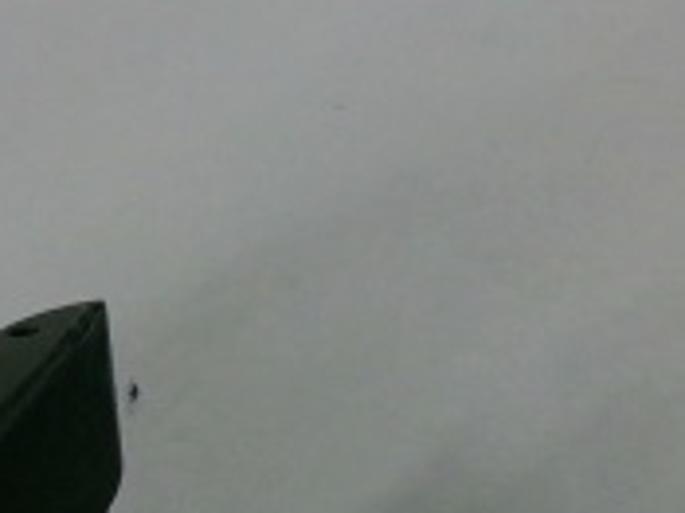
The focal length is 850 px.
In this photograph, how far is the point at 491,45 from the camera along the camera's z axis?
0.626 ft

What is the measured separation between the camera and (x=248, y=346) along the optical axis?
6.41 inches

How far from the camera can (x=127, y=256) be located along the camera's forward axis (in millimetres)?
176

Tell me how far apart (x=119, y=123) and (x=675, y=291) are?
0.408 feet

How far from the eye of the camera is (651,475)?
0.140 meters

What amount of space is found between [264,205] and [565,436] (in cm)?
7.6

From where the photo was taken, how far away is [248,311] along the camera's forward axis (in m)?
0.167

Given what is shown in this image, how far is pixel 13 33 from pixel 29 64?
1.3cm

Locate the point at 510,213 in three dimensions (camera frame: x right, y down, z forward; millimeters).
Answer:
(34, -8, 169)

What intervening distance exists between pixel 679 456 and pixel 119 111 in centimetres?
13.9

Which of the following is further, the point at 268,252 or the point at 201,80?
the point at 201,80

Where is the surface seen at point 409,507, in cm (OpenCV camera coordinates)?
(1.1, 4.3, 14.3)

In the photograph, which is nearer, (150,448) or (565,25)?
(150,448)

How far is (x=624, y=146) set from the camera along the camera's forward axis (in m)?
0.172

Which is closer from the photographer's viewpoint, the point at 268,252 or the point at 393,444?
the point at 393,444

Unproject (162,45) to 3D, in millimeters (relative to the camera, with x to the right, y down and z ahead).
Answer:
(-43, -50, 206)

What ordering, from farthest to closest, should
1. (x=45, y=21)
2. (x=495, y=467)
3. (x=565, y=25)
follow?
(x=45, y=21) > (x=565, y=25) > (x=495, y=467)

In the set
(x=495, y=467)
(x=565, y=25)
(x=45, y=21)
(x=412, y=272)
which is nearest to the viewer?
(x=495, y=467)

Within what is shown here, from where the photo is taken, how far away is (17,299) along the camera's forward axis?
6.87 inches

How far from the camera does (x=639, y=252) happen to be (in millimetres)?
160

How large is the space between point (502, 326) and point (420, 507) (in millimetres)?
37

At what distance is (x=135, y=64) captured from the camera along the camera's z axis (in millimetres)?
204

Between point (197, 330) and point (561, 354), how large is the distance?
0.069m
